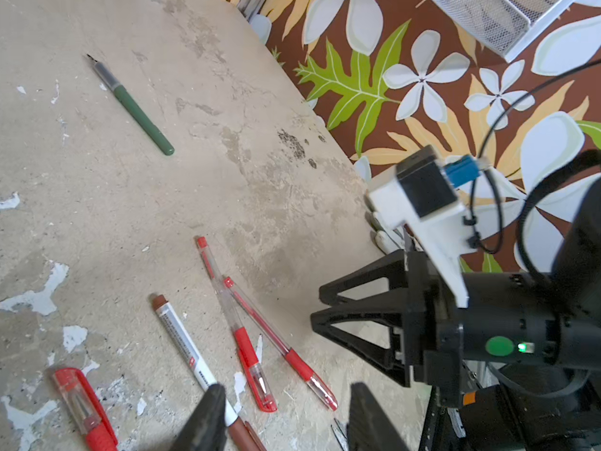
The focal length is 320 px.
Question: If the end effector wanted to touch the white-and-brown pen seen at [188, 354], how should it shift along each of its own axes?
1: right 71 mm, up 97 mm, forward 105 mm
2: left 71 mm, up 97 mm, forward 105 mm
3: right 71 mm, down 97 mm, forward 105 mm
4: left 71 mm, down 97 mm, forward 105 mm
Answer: 4: left 71 mm, down 97 mm, forward 105 mm

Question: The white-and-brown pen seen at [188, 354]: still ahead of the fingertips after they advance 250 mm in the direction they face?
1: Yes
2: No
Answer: 2: No

